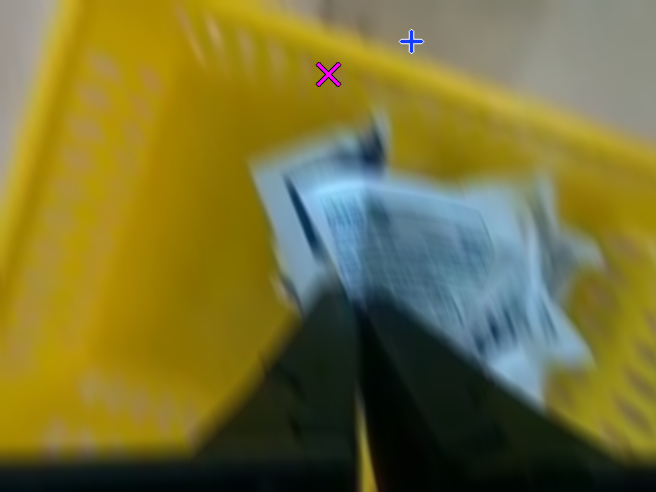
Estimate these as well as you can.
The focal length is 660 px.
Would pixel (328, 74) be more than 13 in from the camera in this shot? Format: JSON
{"value": false}
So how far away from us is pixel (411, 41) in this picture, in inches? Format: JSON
{"value_in": 7.2}
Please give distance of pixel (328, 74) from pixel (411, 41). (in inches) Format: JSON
{"value_in": 2.0}
